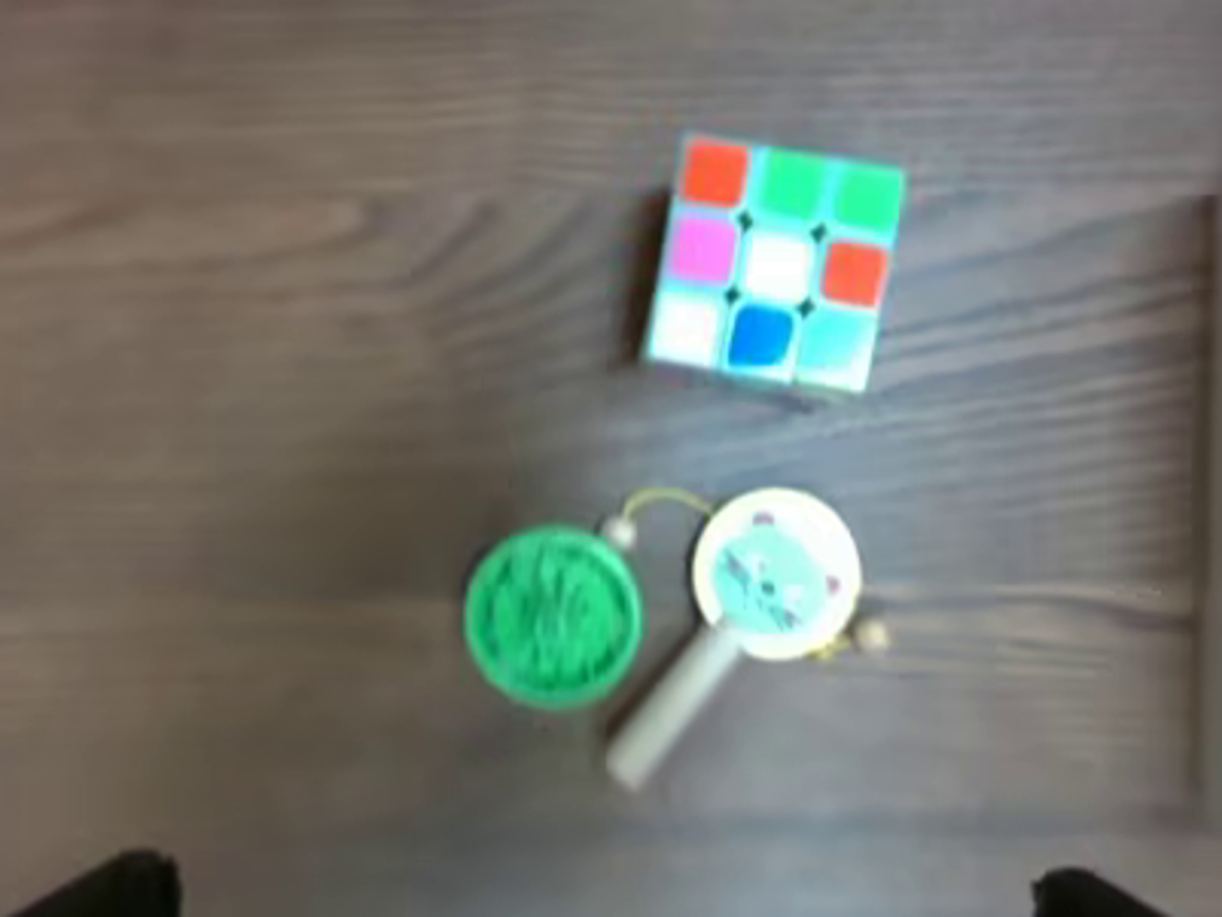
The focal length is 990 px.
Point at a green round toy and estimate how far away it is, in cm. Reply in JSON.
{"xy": [556, 595], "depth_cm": 28.6}
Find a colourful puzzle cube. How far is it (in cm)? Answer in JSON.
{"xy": [784, 214], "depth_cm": 24.1}
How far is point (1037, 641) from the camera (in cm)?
30.8
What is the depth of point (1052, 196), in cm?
29.5
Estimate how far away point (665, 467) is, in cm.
30.4
